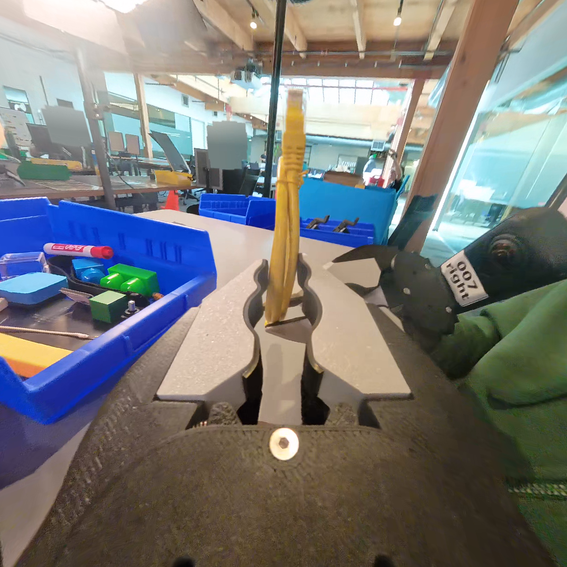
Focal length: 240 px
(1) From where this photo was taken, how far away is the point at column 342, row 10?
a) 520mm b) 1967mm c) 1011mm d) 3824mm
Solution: d
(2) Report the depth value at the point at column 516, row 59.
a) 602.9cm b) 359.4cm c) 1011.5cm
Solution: b
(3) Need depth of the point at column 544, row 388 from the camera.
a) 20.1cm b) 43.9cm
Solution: a
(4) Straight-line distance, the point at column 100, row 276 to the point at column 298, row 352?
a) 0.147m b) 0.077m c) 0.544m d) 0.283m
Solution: d
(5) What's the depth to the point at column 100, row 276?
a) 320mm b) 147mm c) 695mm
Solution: a
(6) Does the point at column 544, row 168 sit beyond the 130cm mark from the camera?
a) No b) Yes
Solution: b
